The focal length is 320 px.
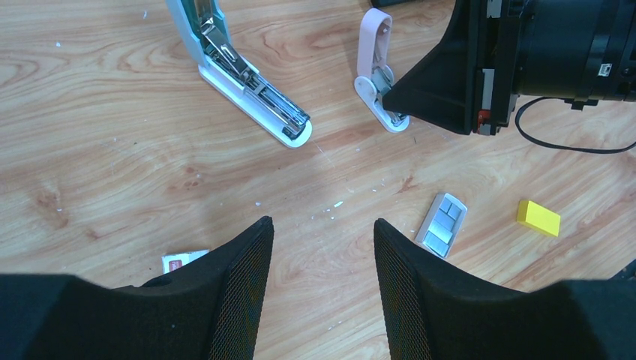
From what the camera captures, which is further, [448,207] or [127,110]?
[448,207]

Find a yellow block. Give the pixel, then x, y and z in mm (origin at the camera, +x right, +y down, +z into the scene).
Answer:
(538, 218), at (232, 38, 348)

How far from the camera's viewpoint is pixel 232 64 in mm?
238

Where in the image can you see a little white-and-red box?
(184, 260)

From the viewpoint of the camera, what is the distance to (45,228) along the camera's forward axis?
0.705 feet

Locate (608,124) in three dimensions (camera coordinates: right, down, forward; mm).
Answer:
(382, -79, 429)

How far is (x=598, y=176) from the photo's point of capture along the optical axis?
0.408 meters

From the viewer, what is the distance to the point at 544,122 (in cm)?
38.9

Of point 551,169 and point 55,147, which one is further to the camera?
point 551,169

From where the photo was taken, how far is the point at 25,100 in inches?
8.68

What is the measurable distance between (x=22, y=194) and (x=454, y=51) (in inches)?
11.80

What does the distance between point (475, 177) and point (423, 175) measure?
0.066m

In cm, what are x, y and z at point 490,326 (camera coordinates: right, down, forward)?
(2.5, 2.2, 4.9)

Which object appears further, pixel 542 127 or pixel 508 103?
pixel 542 127

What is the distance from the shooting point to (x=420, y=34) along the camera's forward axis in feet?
1.127

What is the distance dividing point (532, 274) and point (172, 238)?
36.3 centimetres

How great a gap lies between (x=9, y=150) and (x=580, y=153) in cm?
56.6

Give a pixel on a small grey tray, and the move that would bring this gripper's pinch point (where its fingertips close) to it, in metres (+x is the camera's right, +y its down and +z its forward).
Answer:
(442,225), offset (0.114, 0.021, 0.158)

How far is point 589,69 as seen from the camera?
16.8 cm

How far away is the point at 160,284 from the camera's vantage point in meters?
0.071
